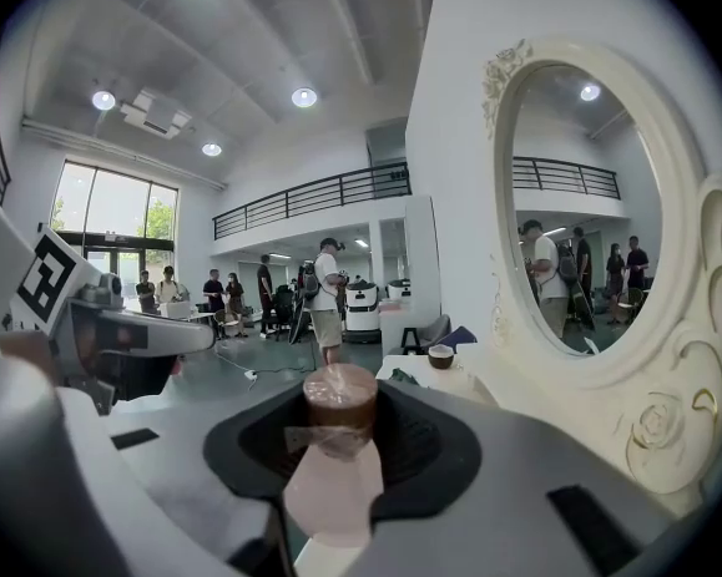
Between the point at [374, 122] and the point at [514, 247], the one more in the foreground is the point at [514, 247].
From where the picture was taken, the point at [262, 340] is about 3.5 metres away.
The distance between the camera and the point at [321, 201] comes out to 4.0 metres.
